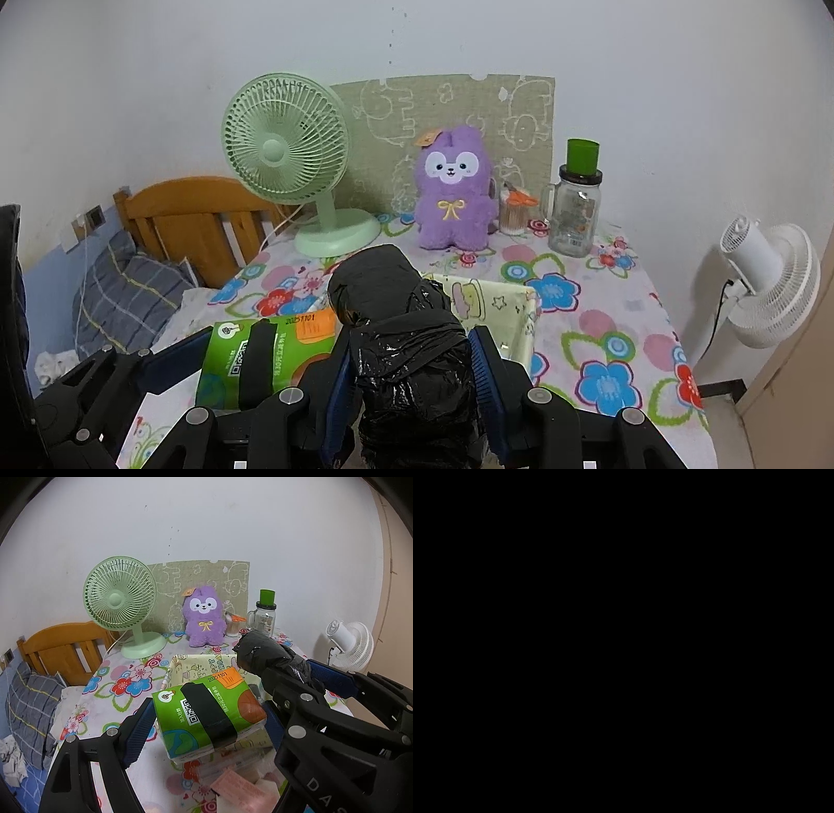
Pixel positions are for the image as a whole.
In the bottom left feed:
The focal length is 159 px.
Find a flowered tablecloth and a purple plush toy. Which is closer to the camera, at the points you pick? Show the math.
Flowered tablecloth: pixel (124, 684), depth ≈ 38.1 cm
Purple plush toy: pixel (204, 619), depth ≈ 50.0 cm
Comparison: 38.1 < 50.0
Closer: flowered tablecloth
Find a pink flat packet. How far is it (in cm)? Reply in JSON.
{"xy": [242, 791], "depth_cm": 15.0}
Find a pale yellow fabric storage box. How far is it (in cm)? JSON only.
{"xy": [206, 663], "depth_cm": 31.1}
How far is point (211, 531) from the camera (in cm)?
43.9
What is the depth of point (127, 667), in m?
0.443
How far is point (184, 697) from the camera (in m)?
0.111
